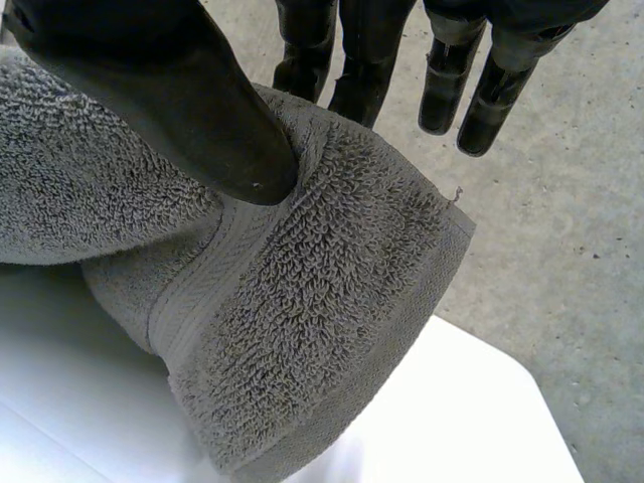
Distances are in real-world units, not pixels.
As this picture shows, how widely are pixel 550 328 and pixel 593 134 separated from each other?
0.31 m

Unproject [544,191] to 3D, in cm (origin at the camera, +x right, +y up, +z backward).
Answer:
(35.4, 7.3, -61.5)

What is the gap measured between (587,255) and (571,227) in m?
0.05

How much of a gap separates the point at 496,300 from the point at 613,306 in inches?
6.72

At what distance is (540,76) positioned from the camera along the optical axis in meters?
0.59

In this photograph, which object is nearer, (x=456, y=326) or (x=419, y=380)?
(x=419, y=380)

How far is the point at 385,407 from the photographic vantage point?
0.44m

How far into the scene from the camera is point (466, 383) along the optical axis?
0.53 m

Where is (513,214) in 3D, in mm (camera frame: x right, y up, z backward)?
(313, 38, -633)

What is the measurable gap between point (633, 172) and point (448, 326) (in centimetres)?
35.9

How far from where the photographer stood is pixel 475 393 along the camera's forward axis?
0.52 metres

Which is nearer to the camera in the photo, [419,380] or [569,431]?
[419,380]

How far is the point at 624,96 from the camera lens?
566mm

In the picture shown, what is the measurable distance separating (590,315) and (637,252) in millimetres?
118

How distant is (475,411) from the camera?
485mm

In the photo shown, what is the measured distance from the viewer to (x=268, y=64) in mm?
701

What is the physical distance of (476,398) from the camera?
51.1 centimetres

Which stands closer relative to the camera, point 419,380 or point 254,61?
point 419,380

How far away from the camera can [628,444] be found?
644 mm

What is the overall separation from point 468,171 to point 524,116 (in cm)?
11.5

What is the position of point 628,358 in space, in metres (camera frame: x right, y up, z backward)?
(0.492, -0.191, -0.623)
